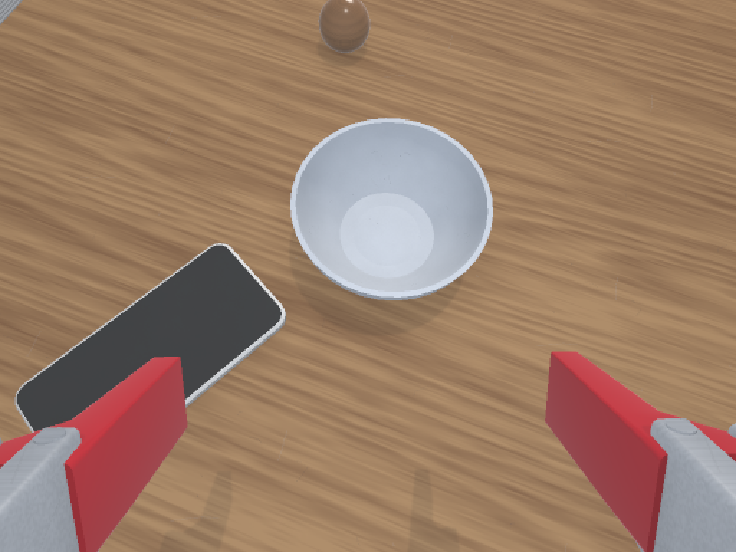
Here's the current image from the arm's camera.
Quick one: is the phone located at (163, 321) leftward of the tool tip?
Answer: Yep
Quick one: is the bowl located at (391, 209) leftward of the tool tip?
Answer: Nope
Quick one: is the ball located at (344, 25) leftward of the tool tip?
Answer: Yep
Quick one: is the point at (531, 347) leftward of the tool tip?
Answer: Nope
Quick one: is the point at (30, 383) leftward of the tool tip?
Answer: Yep
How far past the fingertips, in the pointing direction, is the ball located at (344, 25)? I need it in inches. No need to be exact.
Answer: 10 inches
